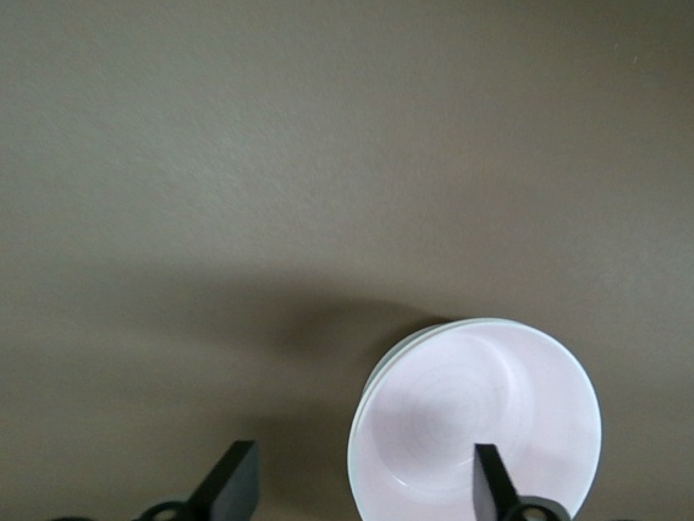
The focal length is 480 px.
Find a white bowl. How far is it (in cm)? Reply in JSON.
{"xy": [460, 385], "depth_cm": 24.8}
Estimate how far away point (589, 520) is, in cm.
28.7
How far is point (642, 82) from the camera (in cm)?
26.2
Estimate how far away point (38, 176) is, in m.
0.20
